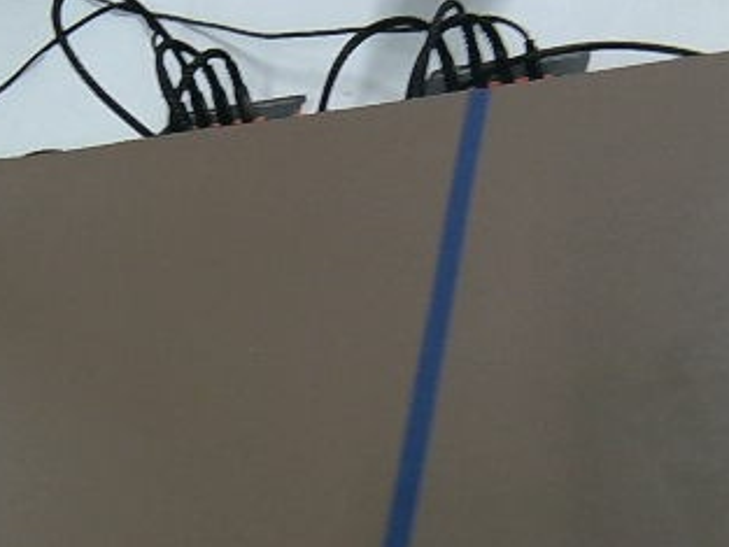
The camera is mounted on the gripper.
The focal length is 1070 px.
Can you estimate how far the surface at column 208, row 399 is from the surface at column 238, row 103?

223 mm.

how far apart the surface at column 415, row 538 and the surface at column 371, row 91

337 mm.

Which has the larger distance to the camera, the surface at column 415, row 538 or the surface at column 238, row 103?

The surface at column 238, row 103.

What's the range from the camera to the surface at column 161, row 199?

506 mm.

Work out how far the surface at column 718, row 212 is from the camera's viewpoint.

429 mm.

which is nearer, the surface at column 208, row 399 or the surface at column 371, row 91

The surface at column 208, row 399.

